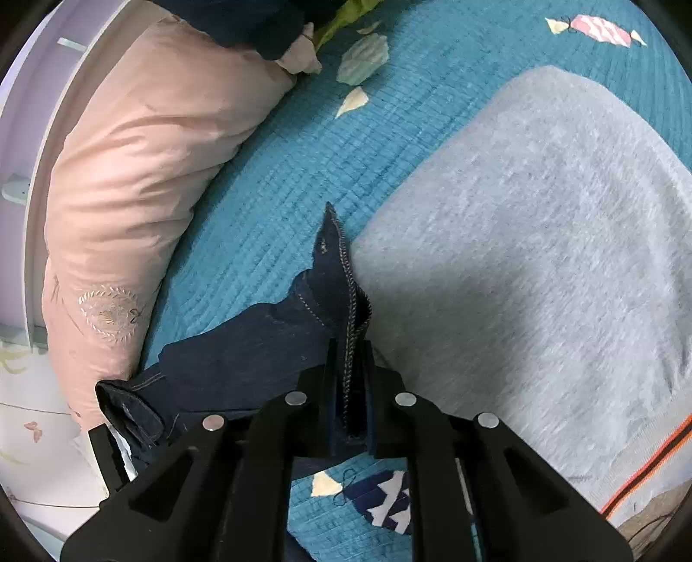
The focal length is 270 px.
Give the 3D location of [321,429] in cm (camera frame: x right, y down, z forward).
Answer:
(-0.7, 4.5, 7.1)

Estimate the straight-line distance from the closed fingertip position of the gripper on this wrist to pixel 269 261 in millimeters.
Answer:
136

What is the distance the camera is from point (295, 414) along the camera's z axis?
0.073 meters

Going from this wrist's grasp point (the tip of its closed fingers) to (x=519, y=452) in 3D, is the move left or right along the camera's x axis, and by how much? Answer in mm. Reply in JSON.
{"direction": "right", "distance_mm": 47}

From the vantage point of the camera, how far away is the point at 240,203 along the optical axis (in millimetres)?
275

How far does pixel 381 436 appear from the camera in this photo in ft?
0.221

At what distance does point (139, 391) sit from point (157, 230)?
0.279 m

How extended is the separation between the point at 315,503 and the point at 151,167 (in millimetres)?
362

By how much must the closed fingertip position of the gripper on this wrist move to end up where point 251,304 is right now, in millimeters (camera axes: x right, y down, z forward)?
(-87, -15, 106)

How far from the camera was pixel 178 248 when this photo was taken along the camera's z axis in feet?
1.087

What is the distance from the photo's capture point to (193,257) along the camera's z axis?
306 mm

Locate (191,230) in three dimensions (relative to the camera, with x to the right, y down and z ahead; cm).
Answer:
(-21.0, -6.8, 31.9)

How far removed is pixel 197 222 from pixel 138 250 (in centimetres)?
9.0

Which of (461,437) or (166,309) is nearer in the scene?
(461,437)

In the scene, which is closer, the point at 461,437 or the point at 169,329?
the point at 461,437

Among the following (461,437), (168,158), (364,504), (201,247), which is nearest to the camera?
(461,437)

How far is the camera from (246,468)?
5.0 cm

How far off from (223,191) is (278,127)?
0.103 meters

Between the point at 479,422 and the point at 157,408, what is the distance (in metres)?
0.447

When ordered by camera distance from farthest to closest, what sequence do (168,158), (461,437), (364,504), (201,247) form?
(201,247) > (168,158) > (364,504) > (461,437)

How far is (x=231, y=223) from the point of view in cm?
27.6

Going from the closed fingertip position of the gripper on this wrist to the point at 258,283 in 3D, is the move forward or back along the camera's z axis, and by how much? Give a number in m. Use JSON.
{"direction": "forward", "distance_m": 0.106}

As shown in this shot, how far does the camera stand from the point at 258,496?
4.2 cm

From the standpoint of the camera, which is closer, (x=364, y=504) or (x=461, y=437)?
(x=461, y=437)

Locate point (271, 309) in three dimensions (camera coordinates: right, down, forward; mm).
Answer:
(-60, 24, 213)

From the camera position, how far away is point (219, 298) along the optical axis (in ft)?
0.862

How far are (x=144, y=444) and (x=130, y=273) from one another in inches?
12.43
